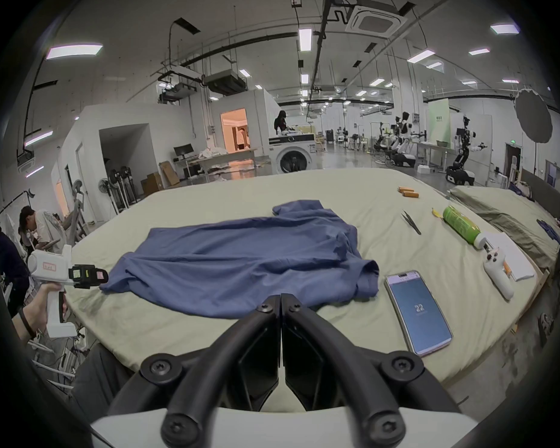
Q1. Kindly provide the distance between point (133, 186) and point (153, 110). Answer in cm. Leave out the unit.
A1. 269.5

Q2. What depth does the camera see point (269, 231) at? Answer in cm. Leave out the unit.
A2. 44.5

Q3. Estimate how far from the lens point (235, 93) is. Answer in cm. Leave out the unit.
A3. 550.6

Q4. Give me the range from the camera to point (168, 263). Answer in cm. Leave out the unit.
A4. 35.9

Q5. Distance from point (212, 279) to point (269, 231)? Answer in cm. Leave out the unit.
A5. 19.1

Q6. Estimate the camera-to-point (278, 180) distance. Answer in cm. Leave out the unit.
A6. 96.9

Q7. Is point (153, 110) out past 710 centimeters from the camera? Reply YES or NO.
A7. NO

